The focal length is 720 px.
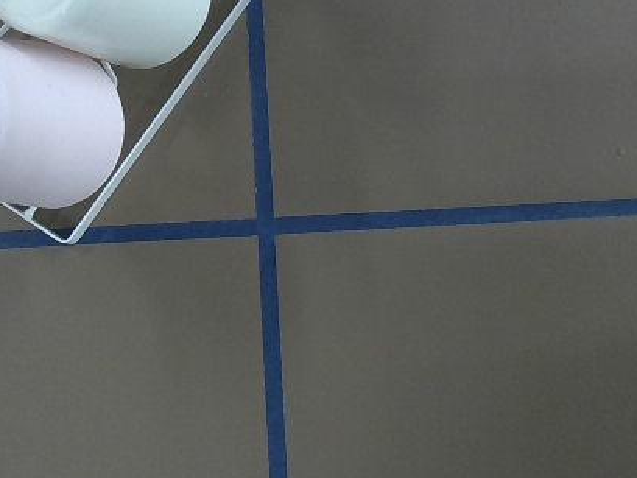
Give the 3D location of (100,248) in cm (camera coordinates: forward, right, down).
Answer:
(40.8, -12.5, 0.5)

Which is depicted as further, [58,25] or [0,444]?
[0,444]

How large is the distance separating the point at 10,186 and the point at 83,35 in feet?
0.22

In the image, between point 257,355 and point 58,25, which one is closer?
point 58,25

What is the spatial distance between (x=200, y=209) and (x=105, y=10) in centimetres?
15.8

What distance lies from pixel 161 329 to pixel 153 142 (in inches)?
4.25

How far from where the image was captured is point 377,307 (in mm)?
414

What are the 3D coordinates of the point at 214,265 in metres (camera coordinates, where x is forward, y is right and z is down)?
(0.411, -0.060, 0.015)

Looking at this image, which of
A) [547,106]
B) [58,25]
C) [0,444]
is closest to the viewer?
[58,25]

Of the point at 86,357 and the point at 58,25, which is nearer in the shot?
the point at 58,25

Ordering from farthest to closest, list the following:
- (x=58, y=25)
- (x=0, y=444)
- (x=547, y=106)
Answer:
(x=547, y=106), (x=0, y=444), (x=58, y=25)

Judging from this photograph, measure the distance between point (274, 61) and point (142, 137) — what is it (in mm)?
89

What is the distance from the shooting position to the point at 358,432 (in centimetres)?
40.8

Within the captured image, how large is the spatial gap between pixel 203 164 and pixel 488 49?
0.590 ft

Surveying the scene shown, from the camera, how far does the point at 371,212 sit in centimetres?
41.9

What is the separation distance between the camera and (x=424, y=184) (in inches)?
16.59

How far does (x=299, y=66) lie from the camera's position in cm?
42.3

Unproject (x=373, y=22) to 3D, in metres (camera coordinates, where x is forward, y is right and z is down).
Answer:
(0.427, 0.032, -0.128)

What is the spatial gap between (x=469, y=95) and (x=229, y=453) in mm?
246

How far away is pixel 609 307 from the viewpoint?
42.1 cm

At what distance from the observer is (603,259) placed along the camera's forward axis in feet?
1.39

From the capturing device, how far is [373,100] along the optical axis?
42.4 centimetres

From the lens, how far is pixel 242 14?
423 millimetres
